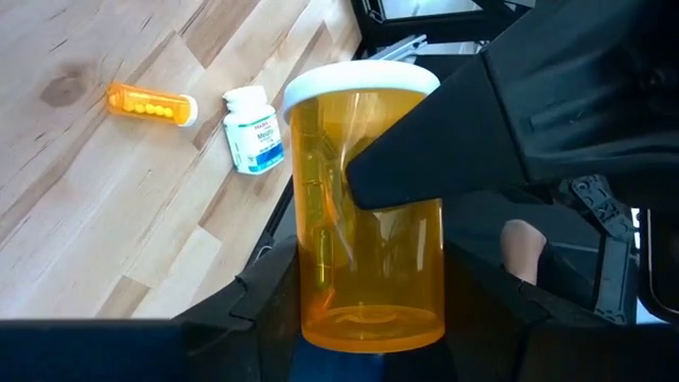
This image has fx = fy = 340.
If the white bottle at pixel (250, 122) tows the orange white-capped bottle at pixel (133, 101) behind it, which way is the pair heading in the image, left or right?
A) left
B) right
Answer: B) right
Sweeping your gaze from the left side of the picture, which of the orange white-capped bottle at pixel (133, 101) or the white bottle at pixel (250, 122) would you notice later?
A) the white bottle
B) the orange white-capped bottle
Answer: A) the white bottle
